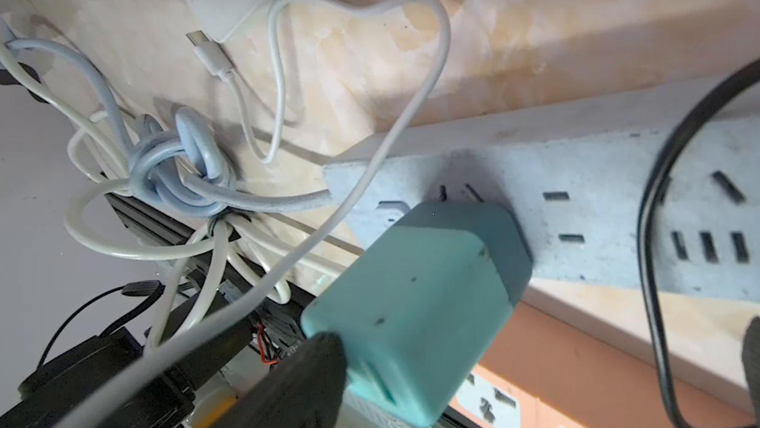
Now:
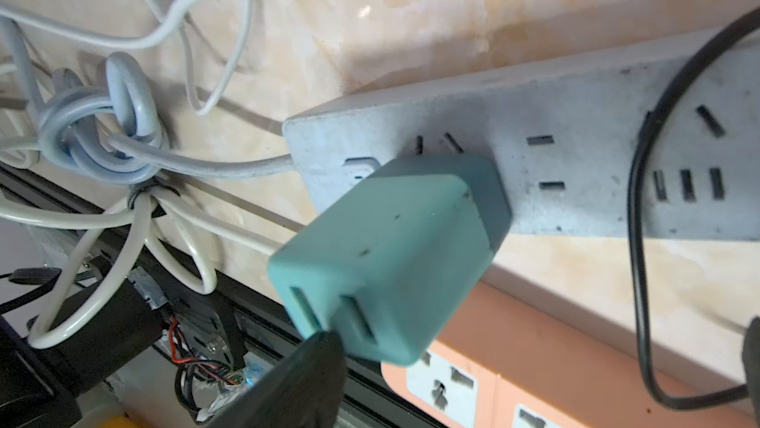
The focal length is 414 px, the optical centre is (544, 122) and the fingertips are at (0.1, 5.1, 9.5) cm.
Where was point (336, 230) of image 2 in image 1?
[361, 289]
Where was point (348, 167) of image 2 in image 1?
[381, 210]
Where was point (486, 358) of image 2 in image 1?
[524, 382]
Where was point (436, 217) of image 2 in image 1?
[450, 280]
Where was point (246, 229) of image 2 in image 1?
[308, 251]
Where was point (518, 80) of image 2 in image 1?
[530, 138]
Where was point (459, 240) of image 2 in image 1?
[474, 300]
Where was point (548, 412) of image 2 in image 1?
out of view
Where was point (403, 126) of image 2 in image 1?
[426, 176]
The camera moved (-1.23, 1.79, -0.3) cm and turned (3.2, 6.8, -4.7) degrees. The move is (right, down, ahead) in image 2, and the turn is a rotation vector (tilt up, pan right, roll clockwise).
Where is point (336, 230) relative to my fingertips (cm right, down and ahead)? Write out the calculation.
Match in image 1: (361, 289)
Lens distortion: small
With the camera's turn undone = (361, 289) rotated by (-3.2, -6.8, 4.7) degrees = (277, 309)
Parallax in y = 309 - 230 = 79 px
Pixels from centre = 309 - 122 = 187 px
Depth = (focal length * move down - pixels from centre * move ahead) / parallax = (414 * 1.79 - 187 * (-0.3)) / 79 = (741.06 - (-56.1)) / 79 = 797.16 / 79 = 10.1 cm
Right of the camera = (x - centre x) * depth / focal length = (336 - 544) * 10.1 / 414 = -5.1 cm
Down from the camera = (y - centre y) * depth / focal length = (230 - 122) * 10.1 / 414 = 2.6 cm
From the fingertips = (right, down, depth) - fingertips = (-5.1, 2.6, 10.1) - (0.1, 5.1, 9.5) = (-5.2, -2.5, 0.6) cm
Would closing now pinch that exact spot? no
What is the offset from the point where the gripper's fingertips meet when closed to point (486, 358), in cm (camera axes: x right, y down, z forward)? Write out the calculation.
Match in image 1: (524, 382)
Lens distortion: small
With the camera's turn undone = (524, 382) rotated by (-3.2, -6.8, 4.7) degrees = (449, 415)
Parallax in y = 415 - 358 = 57 px
Pixels from centre = 415 - 122 = 293 px
Depth = (focal length * move down - pixels from centre * move ahead) / parallax = (414 * 1.79 - 293 * (-0.3)) / 57 = (741.06 - (-87.9)) / 57 = 828.96 / 57 = 14.5 cm
Right of the camera: about -2.0 cm
Down from the camera: about 7.7 cm
From the fingertips = (right, down, depth) - fingertips = (-2.0, 7.7, 14.5) - (0.1, 5.1, 9.5) = (-2.1, 2.6, 5.0) cm
Would closing now pinch that exact spot? no
